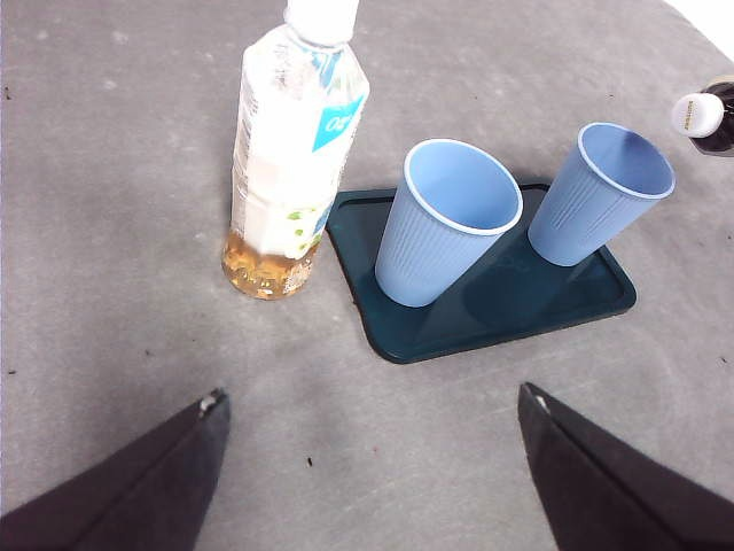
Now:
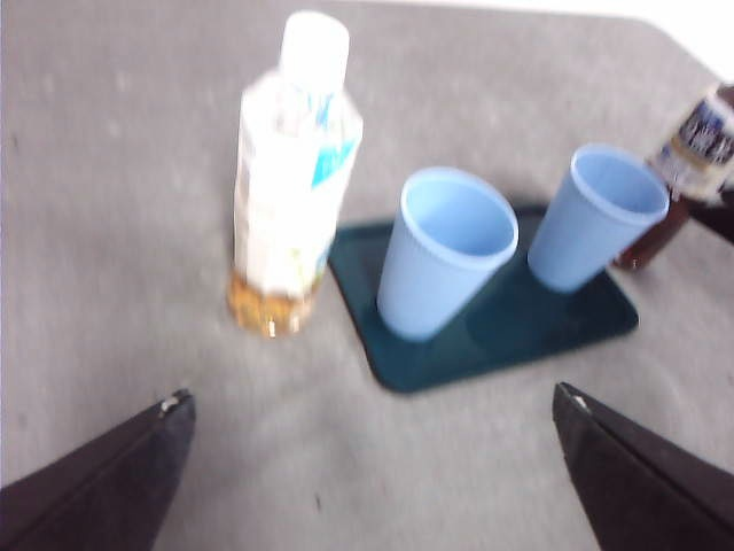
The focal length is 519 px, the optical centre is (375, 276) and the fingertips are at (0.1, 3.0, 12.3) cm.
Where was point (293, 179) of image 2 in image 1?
[294, 141]
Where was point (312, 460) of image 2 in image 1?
[305, 423]
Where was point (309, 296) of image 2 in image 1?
[306, 261]
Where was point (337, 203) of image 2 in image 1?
[339, 168]
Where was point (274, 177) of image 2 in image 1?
[275, 136]
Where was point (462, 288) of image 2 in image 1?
[462, 260]
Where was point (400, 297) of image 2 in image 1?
[399, 266]
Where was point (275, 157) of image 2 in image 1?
[277, 116]
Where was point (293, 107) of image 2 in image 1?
[297, 65]
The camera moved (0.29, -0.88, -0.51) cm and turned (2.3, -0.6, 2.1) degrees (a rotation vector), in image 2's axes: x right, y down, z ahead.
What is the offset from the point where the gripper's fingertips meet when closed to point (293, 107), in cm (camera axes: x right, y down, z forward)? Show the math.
In image 1: (297, 65)
Lens distortion: small, but the shift is too small to rely on once the turn is undone
Depth ≈ 25.2 cm
Right of the camera = (x - centre x) · depth / focal length = (293 - 375) · 25.2 / 519 = -4.0 cm
Down from the camera = (y - centre y) · depth / focal length = (107 - 276) · 25.2 / 519 = -8.2 cm
From the fingertips = (right, down, depth) - fingertips = (-4.0, -8.2, 25.2) - (0.1, 3.0, 12.3) = (-4.1, -11.2, 12.9) cm
Between the fingers? no
